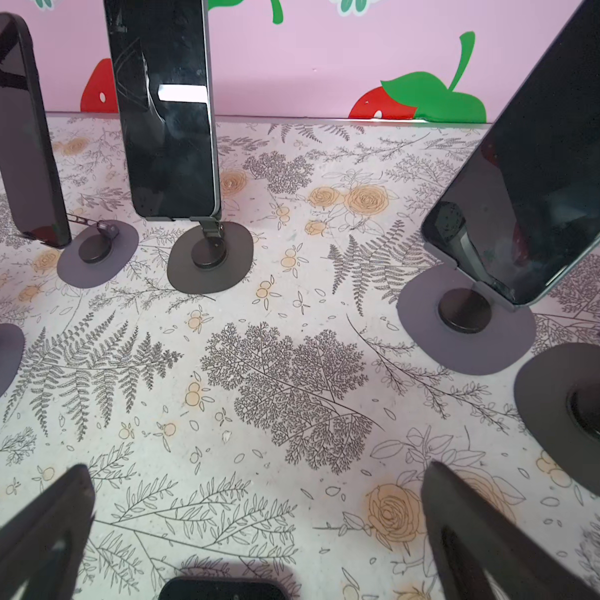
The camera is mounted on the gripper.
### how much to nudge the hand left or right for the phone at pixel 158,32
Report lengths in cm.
6.1 cm to the left.

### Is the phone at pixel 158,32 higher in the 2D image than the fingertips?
Yes.

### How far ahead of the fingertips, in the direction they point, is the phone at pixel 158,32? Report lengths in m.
Approx. 0.207 m.

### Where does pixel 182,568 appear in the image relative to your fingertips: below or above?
Below.

